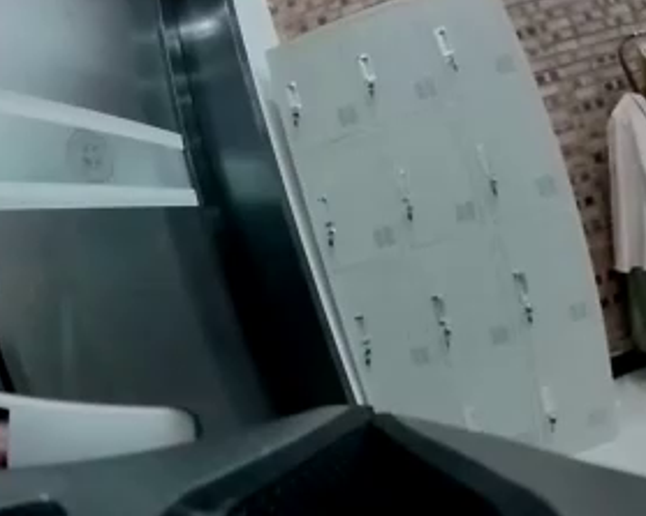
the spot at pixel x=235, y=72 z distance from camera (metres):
1.04
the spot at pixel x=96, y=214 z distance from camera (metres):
0.72
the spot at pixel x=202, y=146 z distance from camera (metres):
1.10
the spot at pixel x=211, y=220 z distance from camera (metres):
1.08
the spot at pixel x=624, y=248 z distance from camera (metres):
1.06
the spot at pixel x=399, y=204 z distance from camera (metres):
1.12
